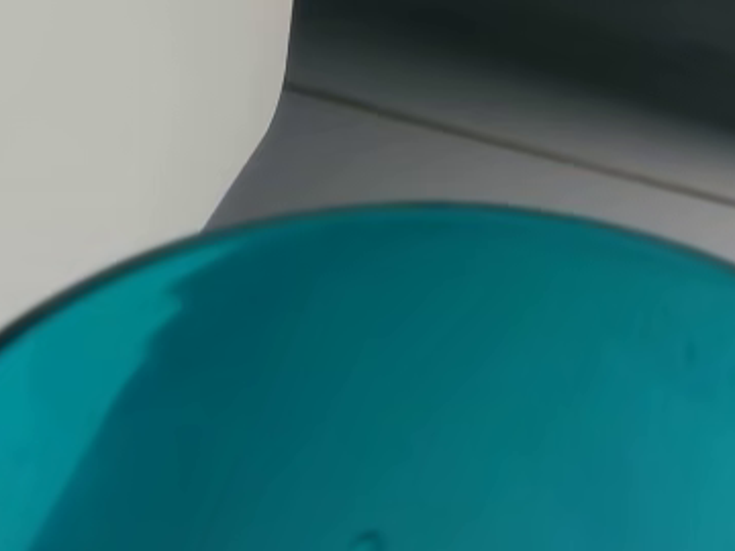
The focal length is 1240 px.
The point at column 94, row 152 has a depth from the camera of 15.2 inches.
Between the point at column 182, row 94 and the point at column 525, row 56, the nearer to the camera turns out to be the point at column 182, row 94.
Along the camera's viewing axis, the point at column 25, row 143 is 13.5 inches out.
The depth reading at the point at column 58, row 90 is 13.9 inches.
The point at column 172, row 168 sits 18.0 inches from the camera.
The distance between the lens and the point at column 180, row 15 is 16.7 inches.
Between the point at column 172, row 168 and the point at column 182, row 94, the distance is 1.1 inches.
